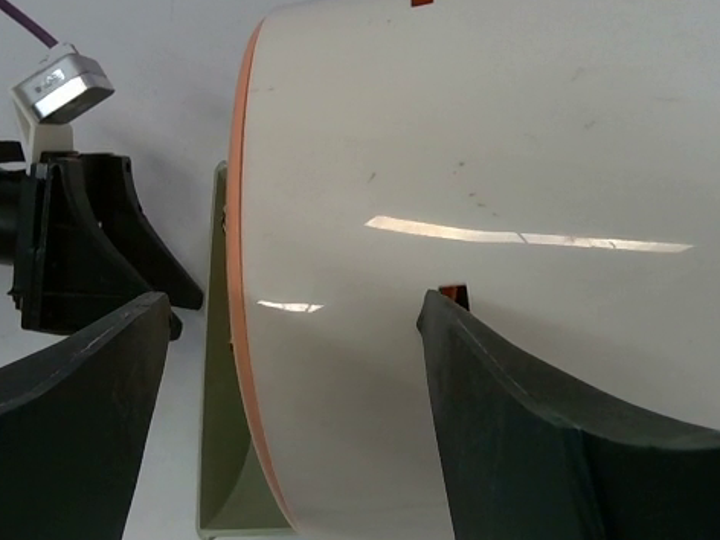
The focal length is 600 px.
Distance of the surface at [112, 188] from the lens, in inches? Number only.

15.7

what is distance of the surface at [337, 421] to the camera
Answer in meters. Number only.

0.162

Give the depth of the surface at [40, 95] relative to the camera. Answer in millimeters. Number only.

323

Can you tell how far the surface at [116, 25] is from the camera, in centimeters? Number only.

59.8

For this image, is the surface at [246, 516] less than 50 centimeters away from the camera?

Yes.

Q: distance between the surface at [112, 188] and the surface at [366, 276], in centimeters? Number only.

30.6

